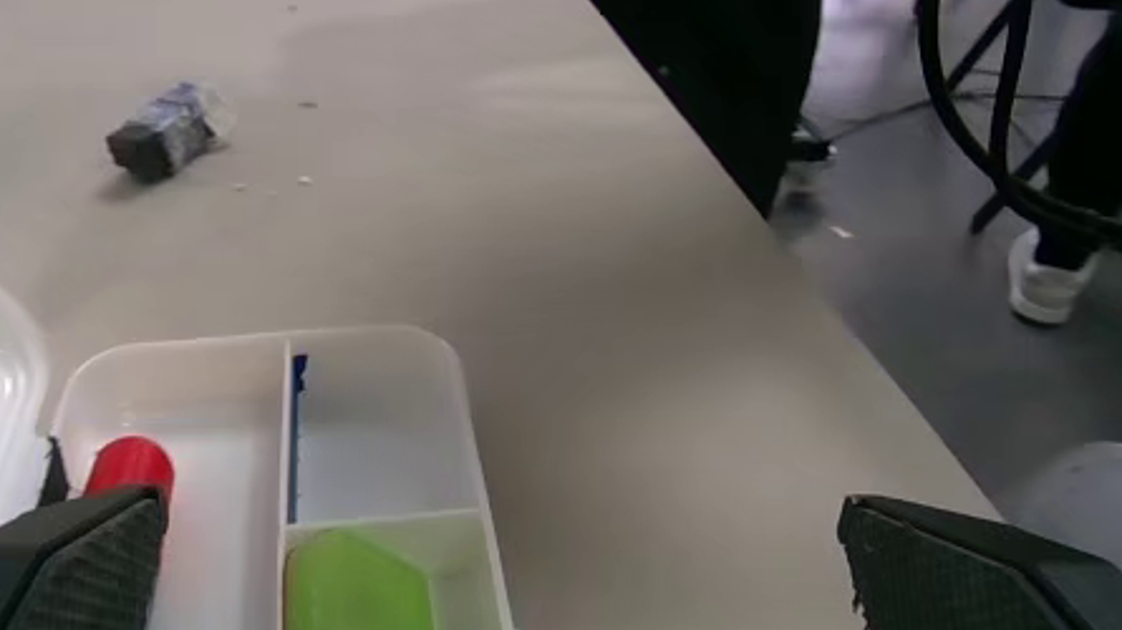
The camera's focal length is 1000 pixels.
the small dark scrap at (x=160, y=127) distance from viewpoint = 0.32 m
